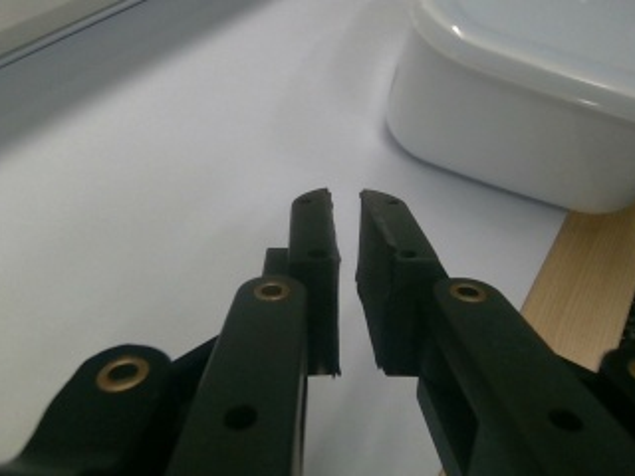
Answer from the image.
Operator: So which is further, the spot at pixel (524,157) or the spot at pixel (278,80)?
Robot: the spot at pixel (278,80)
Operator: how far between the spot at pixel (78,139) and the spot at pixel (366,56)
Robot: about 15.3 cm
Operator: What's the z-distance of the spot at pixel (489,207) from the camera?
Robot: about 19.2 cm
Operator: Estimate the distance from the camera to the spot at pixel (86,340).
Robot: about 13.5 cm
